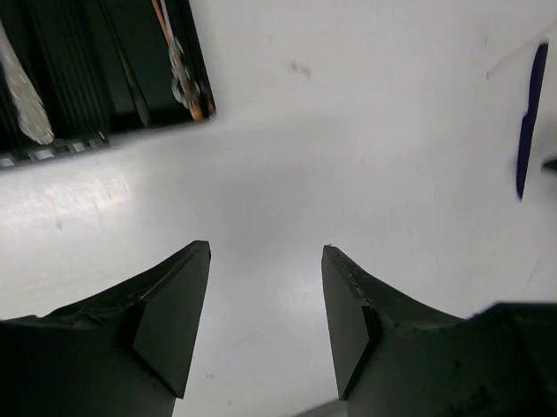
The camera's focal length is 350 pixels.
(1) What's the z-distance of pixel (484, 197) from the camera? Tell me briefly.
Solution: It's about 18.1 inches away.
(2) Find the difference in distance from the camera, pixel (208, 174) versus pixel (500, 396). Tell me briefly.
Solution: About 12.1 inches further away.
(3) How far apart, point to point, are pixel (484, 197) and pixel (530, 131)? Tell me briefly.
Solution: About 4.7 inches apart.
